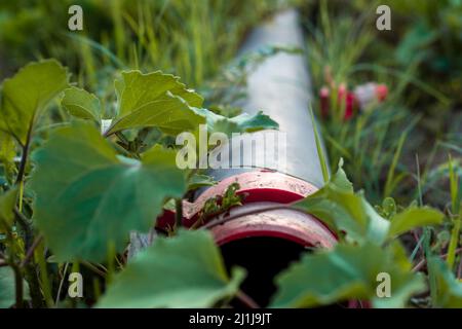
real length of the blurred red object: 9.6 cm
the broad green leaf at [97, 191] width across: 9.5 cm
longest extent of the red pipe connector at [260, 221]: 13.0 cm
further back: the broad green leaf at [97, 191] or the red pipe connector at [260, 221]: the red pipe connector
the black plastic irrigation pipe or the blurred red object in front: the black plastic irrigation pipe
